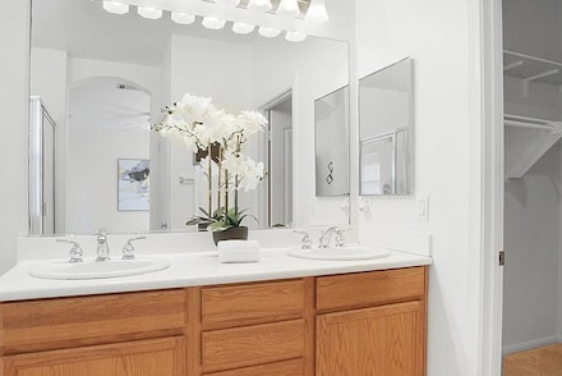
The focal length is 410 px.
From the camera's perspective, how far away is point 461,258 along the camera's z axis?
67.4 inches

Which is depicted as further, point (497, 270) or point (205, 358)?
point (497, 270)

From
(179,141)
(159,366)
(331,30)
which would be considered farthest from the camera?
(331,30)

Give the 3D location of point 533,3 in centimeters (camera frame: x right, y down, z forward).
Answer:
(177, -129, 304)

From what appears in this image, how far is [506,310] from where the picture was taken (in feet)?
9.68

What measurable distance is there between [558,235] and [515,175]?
2.54ft

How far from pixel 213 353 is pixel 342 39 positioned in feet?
6.04

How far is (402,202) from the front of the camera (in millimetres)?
2040

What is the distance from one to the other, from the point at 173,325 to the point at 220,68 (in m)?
1.32

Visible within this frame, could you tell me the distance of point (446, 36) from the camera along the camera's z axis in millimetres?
1819

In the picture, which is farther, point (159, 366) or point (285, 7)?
point (285, 7)

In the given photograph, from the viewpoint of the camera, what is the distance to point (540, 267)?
3.10 metres

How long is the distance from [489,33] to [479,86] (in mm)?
213

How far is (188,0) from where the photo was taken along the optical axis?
6.77 ft

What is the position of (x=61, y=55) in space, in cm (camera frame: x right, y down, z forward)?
(-98, -59, 181)

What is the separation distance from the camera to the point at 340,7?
2.42m

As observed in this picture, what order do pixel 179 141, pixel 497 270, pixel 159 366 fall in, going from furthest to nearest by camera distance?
pixel 179 141 → pixel 497 270 → pixel 159 366

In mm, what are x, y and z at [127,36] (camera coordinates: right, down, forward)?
(-729, -711, 1938)

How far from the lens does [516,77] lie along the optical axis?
2.92 metres

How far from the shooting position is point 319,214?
233cm

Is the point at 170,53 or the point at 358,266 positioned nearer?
the point at 358,266

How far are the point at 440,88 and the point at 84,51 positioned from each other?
160 centimetres

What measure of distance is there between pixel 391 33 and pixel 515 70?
1.15 m
